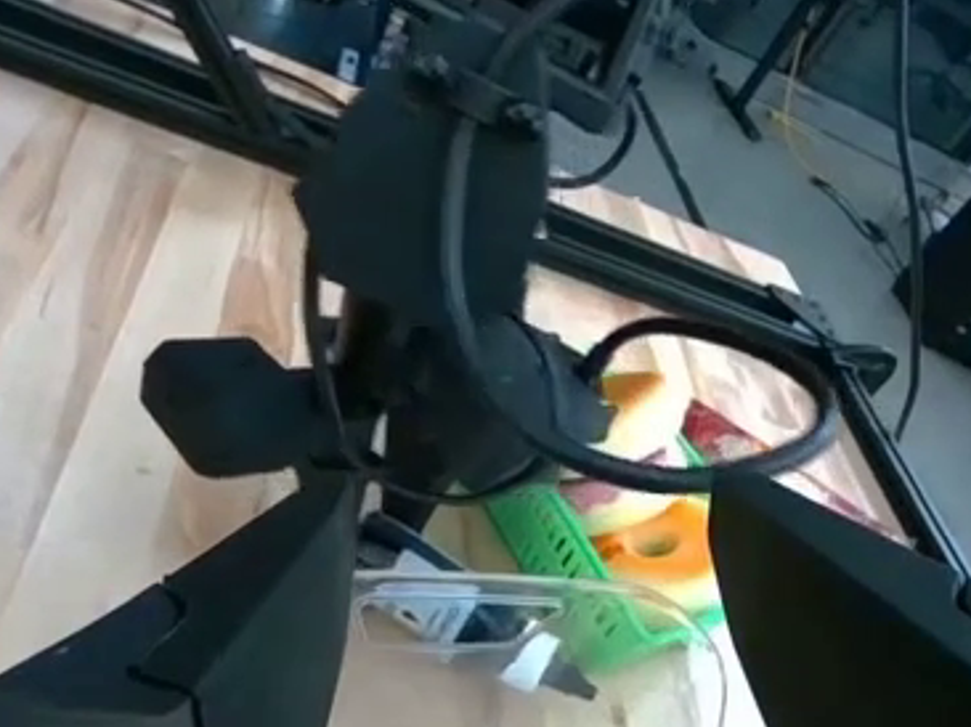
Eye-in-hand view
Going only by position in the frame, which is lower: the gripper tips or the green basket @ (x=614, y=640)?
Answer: The green basket @ (x=614, y=640)
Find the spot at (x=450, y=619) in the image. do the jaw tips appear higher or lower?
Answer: Higher
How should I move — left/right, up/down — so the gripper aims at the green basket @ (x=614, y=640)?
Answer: 5.3cm right and 19.2cm down
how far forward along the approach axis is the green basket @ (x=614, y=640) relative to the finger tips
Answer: About 22.2cm
